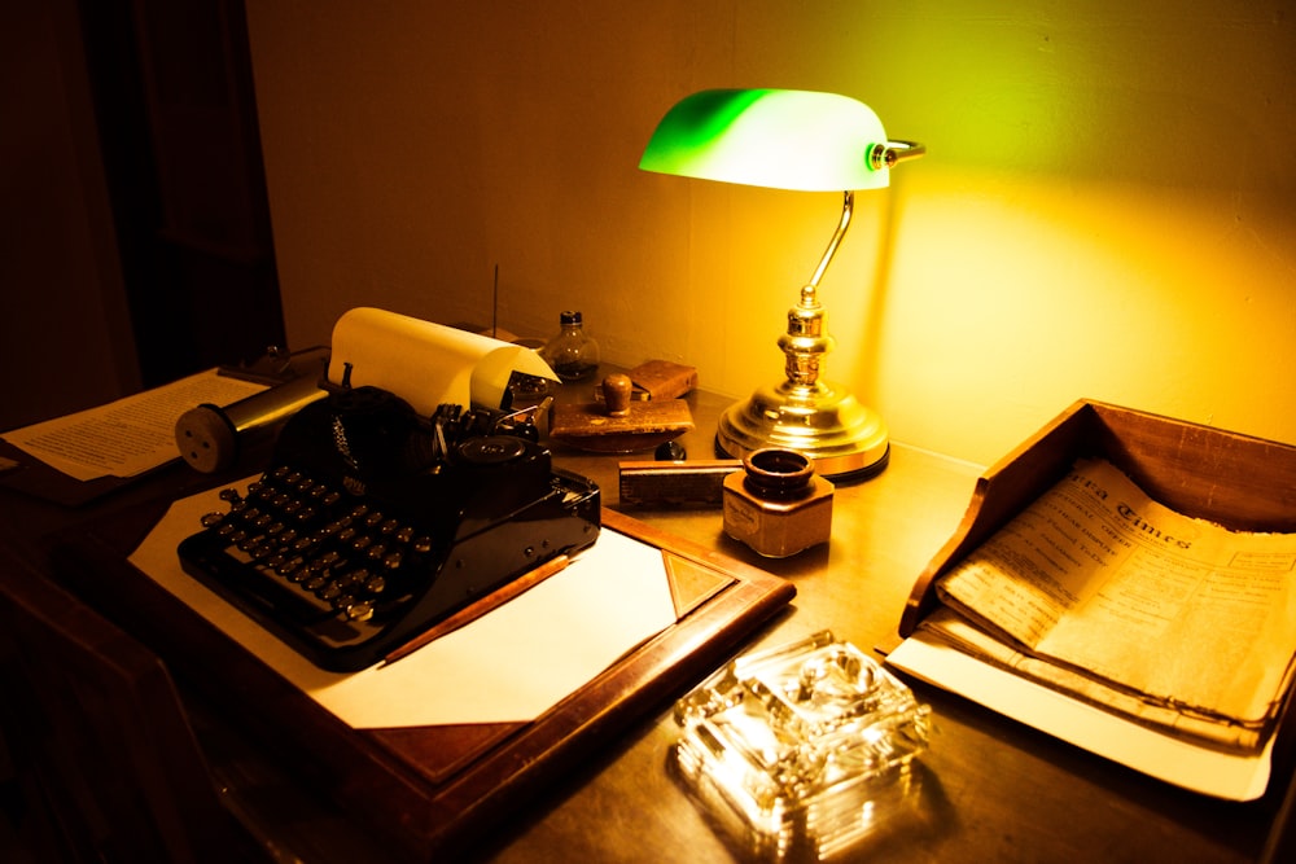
- Tell me how wide the banker's lamp is.
A) 248 mm
B) 136 mm
- A
- How much distance separates the camera from the crystal glass ashtray?
A) 6380 mm
B) 3312 mm
C) 892 mm
D) 1719 mm
- C
- the crystal glass ashtray broader than 67 mm
A) Yes
B) No
- A
